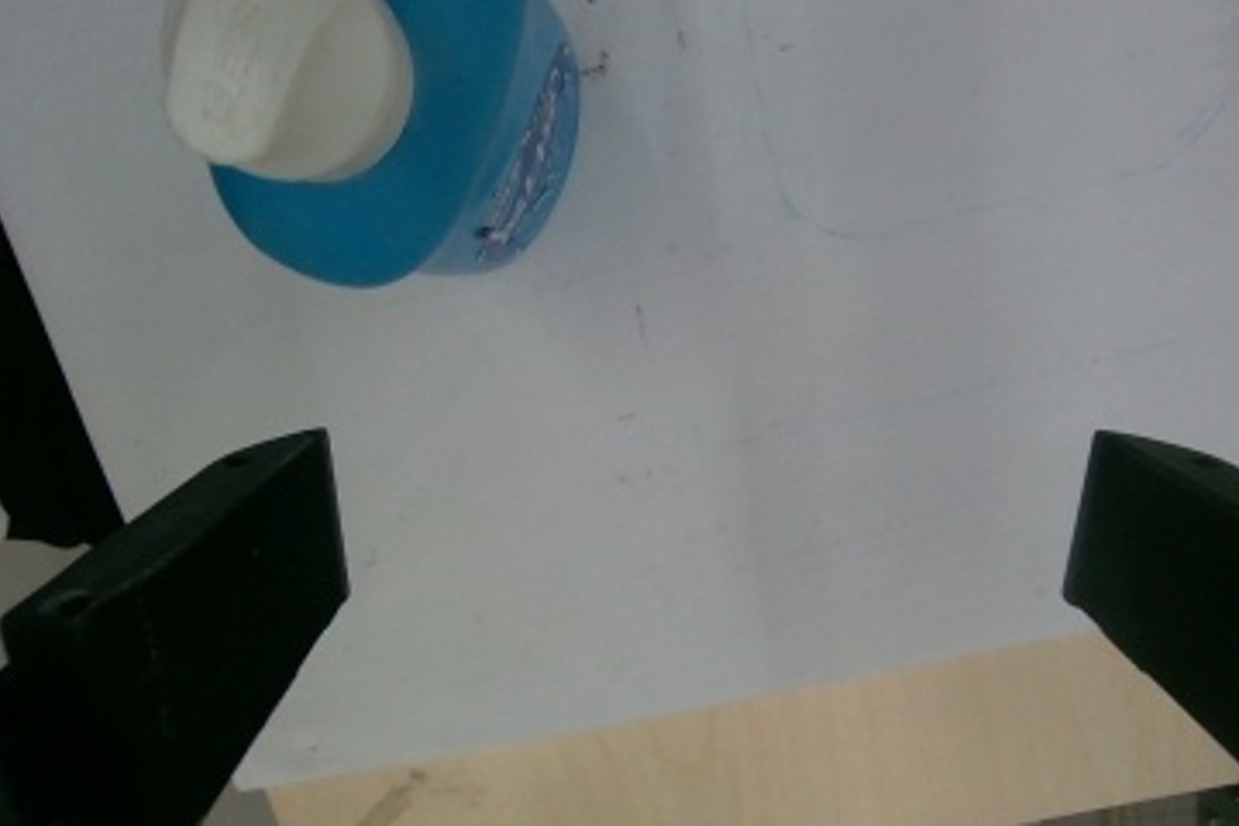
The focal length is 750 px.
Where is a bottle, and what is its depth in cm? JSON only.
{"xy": [376, 111], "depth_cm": 10.9}
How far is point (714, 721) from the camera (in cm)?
36.6
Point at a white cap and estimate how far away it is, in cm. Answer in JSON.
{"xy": [290, 80], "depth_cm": 9.8}
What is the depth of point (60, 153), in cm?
28.6
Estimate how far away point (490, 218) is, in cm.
17.9
